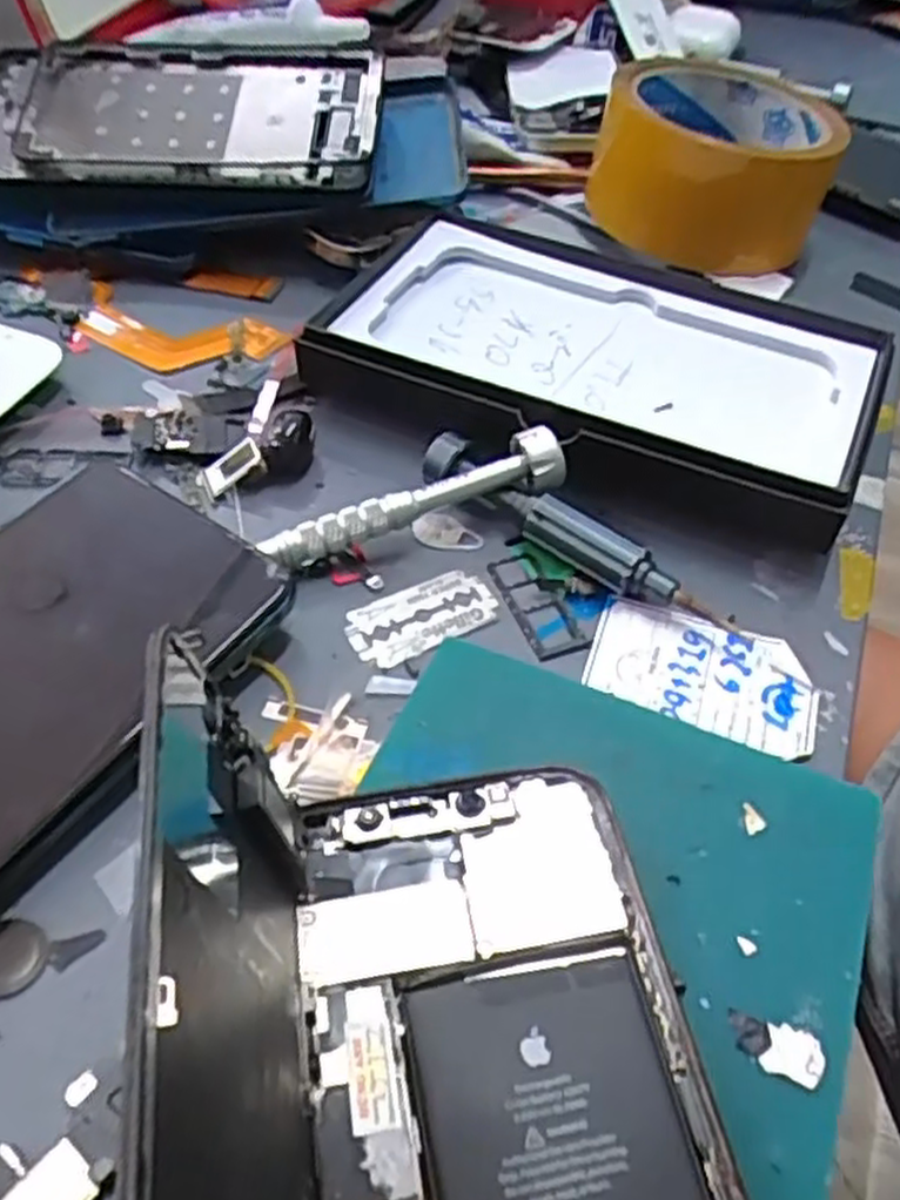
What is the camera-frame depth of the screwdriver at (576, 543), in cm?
26.7
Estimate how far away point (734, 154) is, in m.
0.37
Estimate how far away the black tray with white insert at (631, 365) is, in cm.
31.6
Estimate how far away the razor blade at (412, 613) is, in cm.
25.6
